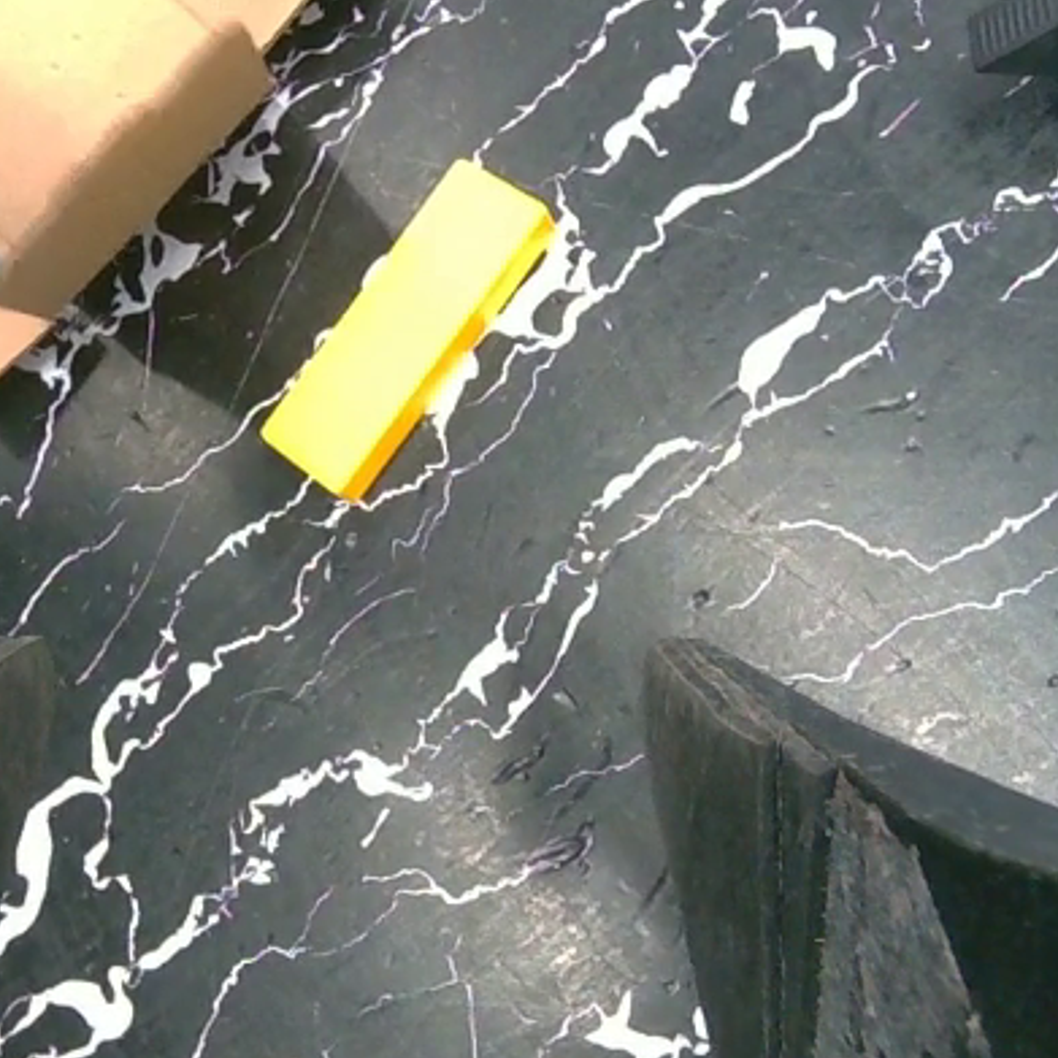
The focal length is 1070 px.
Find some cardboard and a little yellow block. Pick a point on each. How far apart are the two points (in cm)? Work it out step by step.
Cardboard: at (28, 55), depth ≈ 34.2 cm
Little yellow block: at (455, 266), depth ≈ 26.4 cm
Difference in the image plane ≈ 16.1 cm
Depth difference = 34.2 - 26.4 = 7.8 cm
Distance = sqrt(difference in the image plane^2 + depth difference^2) = sqrt(16.1^2 + 7.8^2) = 17.9 cm
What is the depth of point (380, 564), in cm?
27.3
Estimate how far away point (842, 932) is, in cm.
8.5
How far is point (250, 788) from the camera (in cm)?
27.5
